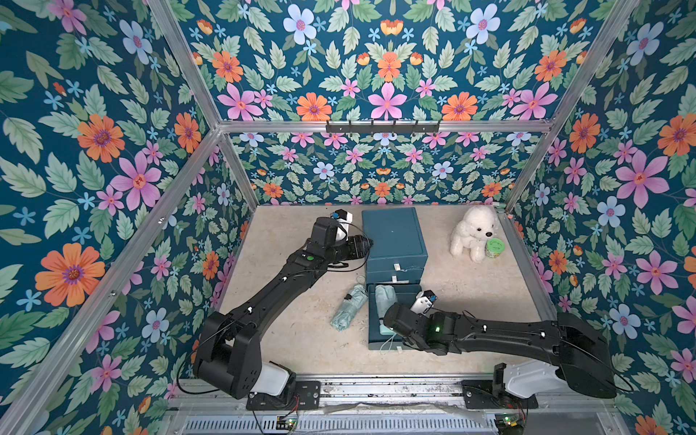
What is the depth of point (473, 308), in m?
0.925
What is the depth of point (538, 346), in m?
0.450
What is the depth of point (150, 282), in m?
0.699
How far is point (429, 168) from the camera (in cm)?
112.0
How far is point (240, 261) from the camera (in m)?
1.050
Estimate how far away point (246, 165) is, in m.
1.096
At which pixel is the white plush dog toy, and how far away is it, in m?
(479, 224), 0.925 m
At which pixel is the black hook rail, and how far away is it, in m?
(394, 129), 0.936 m
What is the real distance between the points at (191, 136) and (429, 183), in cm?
90.0
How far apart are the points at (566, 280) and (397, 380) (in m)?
0.677
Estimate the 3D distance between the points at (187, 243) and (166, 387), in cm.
40.9
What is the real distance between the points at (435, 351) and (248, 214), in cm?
102.7
